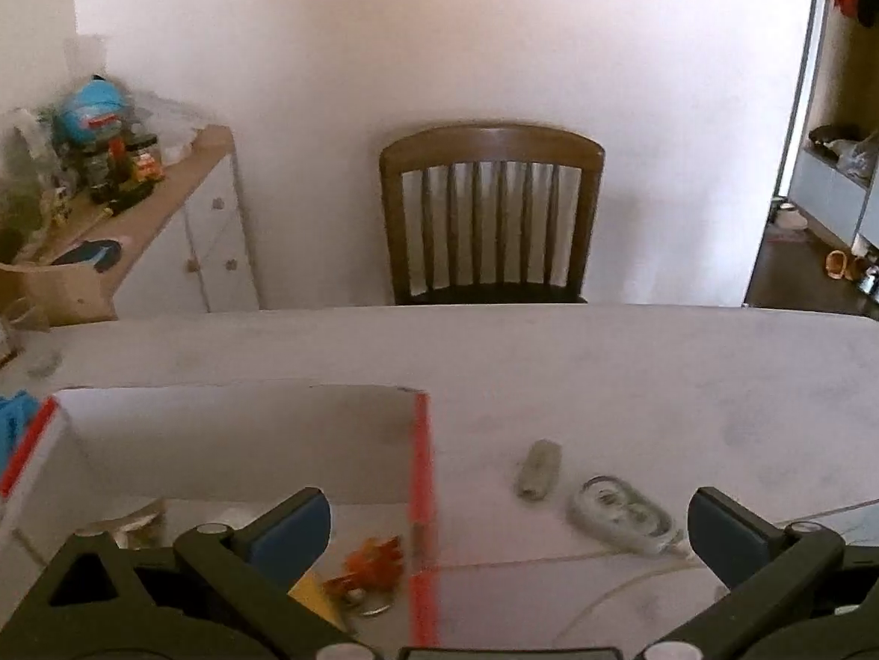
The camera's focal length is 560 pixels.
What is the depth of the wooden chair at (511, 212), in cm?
114.6
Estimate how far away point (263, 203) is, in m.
1.113
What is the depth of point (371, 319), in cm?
56.2
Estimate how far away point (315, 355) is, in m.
0.514
